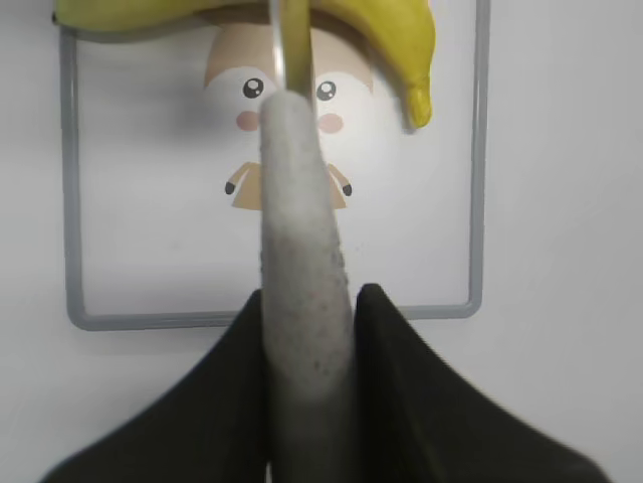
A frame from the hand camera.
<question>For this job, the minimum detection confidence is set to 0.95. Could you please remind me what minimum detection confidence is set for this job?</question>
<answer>The minimum detection confidence is set to 0.95.</answer>
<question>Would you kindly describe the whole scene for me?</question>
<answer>A white board or tray with a grey rim and a cartoon animal print lies on a pale surface, with a banana across its upper part. In the foreground, a speckled grey handle with a shiny neck extends over the board. Dark, blurry gripper parts are visible at the bottom of the view.</answer>
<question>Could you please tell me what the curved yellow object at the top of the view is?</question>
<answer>A banana.</answer>
<question>How far from the camera would you say the grey speckled handle at (301, 232) is? I need it in mm. Reply in plain English.</question>
<answer>As far as I can tell, the grey speckled handle at (301, 232) is 95mm from the camera.</answer>
<question>The banana at (398, 30) is less than 350mm from camera, true?</question>
<answer>yep</answer>
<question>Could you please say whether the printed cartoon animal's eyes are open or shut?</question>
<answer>The cartoon animal's eyes are open.</answer>
